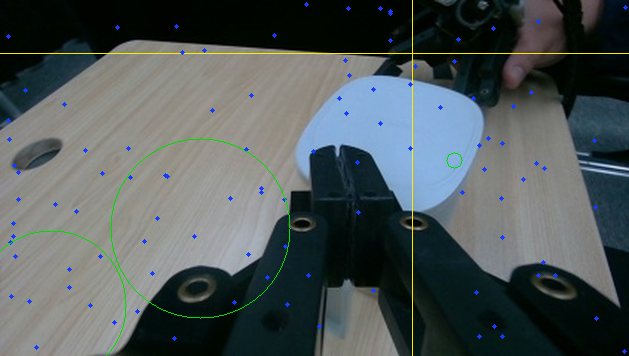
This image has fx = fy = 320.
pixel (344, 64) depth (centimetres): 40.7
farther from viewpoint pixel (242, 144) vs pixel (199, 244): pixel (242, 144)
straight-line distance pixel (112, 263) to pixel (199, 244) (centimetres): 6.8
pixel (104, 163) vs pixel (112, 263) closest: pixel (112, 263)
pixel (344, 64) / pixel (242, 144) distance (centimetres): 17.7
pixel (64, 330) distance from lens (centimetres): 21.6
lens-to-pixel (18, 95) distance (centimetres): 158.8
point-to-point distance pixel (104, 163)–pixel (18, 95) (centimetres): 183.0
